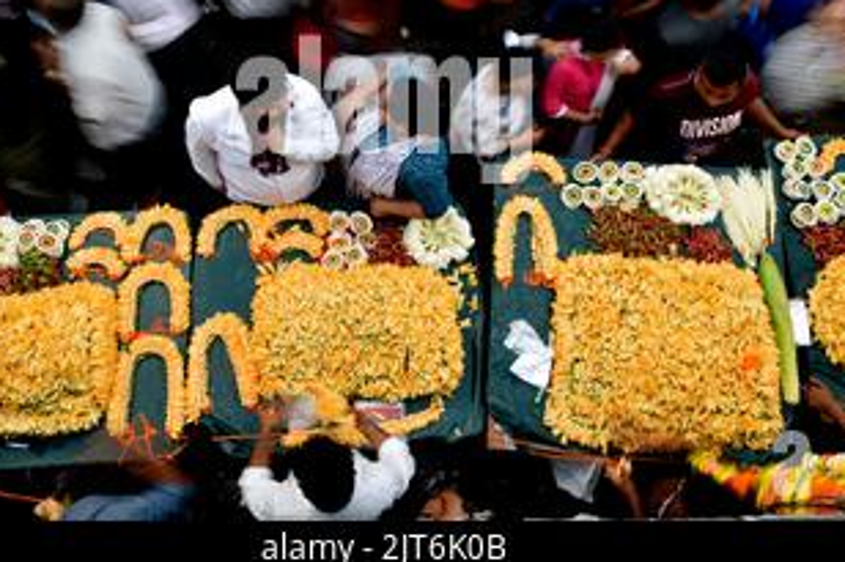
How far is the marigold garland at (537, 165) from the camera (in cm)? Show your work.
Edges: (499, 171), (566, 172)
Actual size ≈ 33.9 cm
Apparent size = √((566 - 499)² + (172 - 171)²) = 67 px
Focal length ≈ 1060 px
Distance = focal length × actual size / apparent size = 1060 × 33.9 / 67 = 536.3 cm
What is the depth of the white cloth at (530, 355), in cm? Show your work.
Edges: (521, 318), (540, 391)
Actual size ≈ 34.4 cm
Apparent size = √((540 - 521)² + (391 - 318)²) = 75 px
Distance = focal length × actual size / apparent size = 1060 × 34.4 / 75 = 486.2 cm
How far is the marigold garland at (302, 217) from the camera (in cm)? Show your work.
Edges: (265, 214), (329, 220)
Actual size ≈ 31.5 cm
Apparent size = √((329 - 265)² + (220 - 214)²) = 64 px
Distance = focal length × actual size / apparent size = 1060 × 31.5 / 64 = 521.7 cm
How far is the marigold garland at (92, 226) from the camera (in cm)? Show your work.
Edges: (71, 231), (130, 228)
Actual size ≈ 28.8 cm
Apparent size = √((130 - 71)² + (231 - 228)²) = 59 px
Distance = focal length × actual size / apparent size = 1060 × 28.8 / 59 = 517.4 cm
